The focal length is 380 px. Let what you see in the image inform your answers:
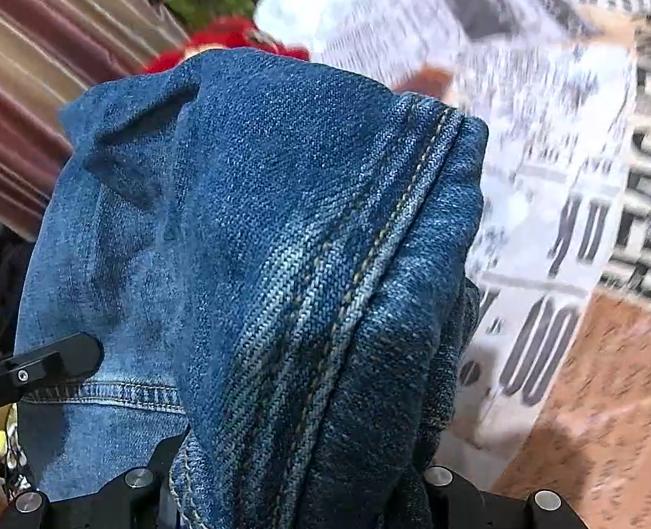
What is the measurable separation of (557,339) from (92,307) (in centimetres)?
22.8

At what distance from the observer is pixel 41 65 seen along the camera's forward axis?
40.93 inches

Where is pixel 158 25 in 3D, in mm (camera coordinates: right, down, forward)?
(-665, -1038, 1280)

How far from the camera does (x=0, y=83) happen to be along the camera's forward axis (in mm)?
935

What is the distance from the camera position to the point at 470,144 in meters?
0.075

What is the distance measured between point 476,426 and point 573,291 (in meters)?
0.092

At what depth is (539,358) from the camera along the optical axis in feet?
0.581

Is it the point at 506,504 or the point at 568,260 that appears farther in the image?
the point at 568,260

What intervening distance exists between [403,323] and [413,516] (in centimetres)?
4.1

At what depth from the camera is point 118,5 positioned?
114.4 cm

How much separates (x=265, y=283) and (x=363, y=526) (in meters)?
0.049

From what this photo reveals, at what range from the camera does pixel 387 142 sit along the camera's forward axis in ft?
0.237

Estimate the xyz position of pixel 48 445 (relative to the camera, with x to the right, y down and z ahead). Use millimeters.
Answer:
(-131, 84, 131)

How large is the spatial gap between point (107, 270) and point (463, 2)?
17.11 inches

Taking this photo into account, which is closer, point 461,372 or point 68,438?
point 68,438

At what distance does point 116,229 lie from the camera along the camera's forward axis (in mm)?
138

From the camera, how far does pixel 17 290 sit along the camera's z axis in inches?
36.74

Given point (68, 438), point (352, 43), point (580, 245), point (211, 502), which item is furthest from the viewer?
point (352, 43)

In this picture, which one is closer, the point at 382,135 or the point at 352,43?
the point at 382,135

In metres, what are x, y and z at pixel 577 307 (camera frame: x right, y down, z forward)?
(0.139, 0.019, 0.175)

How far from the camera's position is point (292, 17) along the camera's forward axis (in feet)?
1.977

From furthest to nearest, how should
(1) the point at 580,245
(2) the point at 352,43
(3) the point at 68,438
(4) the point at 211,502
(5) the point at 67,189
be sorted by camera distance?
(2) the point at 352,43 → (1) the point at 580,245 → (5) the point at 67,189 → (3) the point at 68,438 → (4) the point at 211,502

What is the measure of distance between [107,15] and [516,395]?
1.763 m
